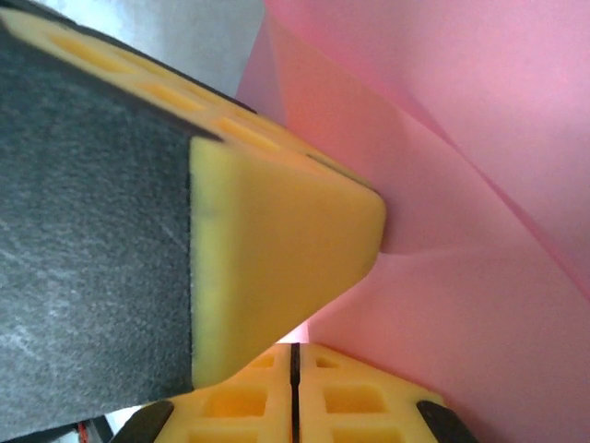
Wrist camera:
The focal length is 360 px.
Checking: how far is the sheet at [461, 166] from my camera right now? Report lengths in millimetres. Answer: 58
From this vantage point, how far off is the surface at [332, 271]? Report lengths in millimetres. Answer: 58
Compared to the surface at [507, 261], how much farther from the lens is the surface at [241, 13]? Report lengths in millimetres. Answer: 34
